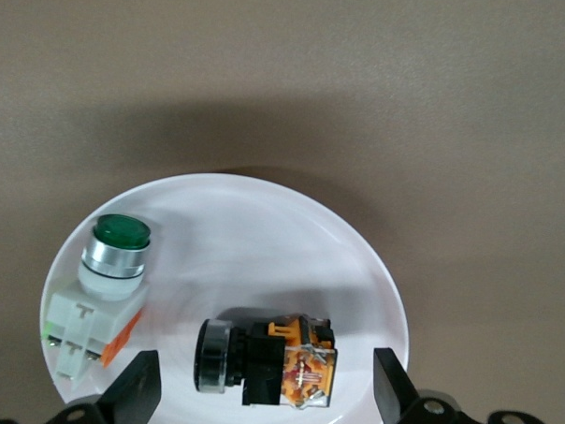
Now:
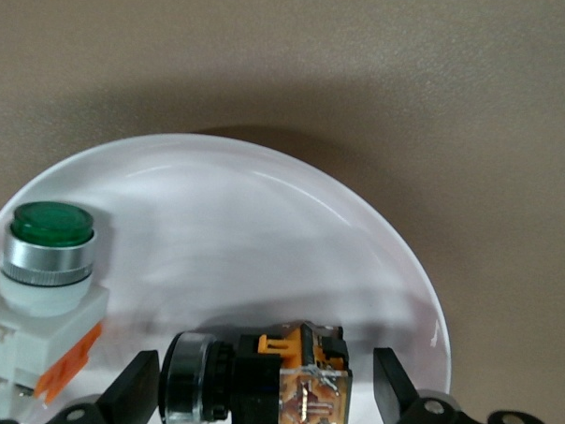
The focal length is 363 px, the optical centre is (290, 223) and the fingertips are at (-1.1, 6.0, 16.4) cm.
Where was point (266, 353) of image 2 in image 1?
[274, 335]
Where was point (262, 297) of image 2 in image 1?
[271, 293]
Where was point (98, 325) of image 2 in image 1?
[140, 311]
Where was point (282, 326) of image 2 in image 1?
[285, 317]
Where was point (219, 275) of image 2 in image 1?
[237, 276]
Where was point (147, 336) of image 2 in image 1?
[178, 321]
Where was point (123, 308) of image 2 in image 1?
[161, 298]
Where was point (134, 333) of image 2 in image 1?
[167, 318]
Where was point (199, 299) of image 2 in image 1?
[222, 293]
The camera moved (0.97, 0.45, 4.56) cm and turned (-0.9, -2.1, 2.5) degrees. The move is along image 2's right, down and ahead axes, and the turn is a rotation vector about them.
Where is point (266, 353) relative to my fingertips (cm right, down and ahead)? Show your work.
Match in image 1: (274, 335)
Lens distortion: small
Corrected for the turn = (274, 335) rotated by (0.9, 2.1, -2.5) degrees = (292, 329)
Parallax in x = 292 − 266 = 26 px
Pixels from centre = 292 − 290 = 2 px
Depth = (focal length × move right − pixels from centre × move ahead) ÷ parallax = (363 × 0.97 − 2 × 4.56) ÷ 26 = (352.11 − 9.12) ÷ 26 = 342.99 ÷ 26 = 13.2 cm
Right of the camera = (x − centre x) × depth ÷ focal length = (266 − 290) × 13.2 ÷ 363 = -0.9 cm
Down from the camera = (y − centre y) × depth ÷ focal length = (353 − 223) × 13.2 ÷ 363 = 4.7 cm
Offset = (right, down, depth) − fingertips = (-0.9, 4.7, 13.2) − (-1.1, 6.0, 16.4) = (0.2, -1.3, -3.2) cm
Between the fingers? maybe
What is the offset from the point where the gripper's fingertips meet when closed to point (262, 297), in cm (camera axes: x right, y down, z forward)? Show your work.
Match in image 1: (271, 293)
Lens distortion: small
Corrected for the turn = (271, 293) rotated by (0.9, 2.1, -2.5) degrees = (287, 288)
Parallax in x = 287 − 262 = 25 px
Pixels from centre = 287 − 290 = -3 px
Depth = (focal length × move right − pixels from centre × move ahead) ÷ parallax = (363 × 0.97 − (-3) × 4.56) ÷ 25 = (352.11 − (-13.68)) ÷ 25 = 365.79 ÷ 25 = 14.6 cm
Right of the camera = (x − centre x) × depth ÷ focal length = (262 − 290) × 14.6 ÷ 363 = -1.1 cm
Down from the camera = (y − centre y) × depth ÷ focal length = (297 − 223) × 14.6 ÷ 363 = 3.0 cm
Offset = (right, down, depth) − fingertips = (-1.1, 3.0, 14.6) − (-1.1, 6.0, 16.4) = (0.0, -3.0, -1.8) cm
Between the fingers? no
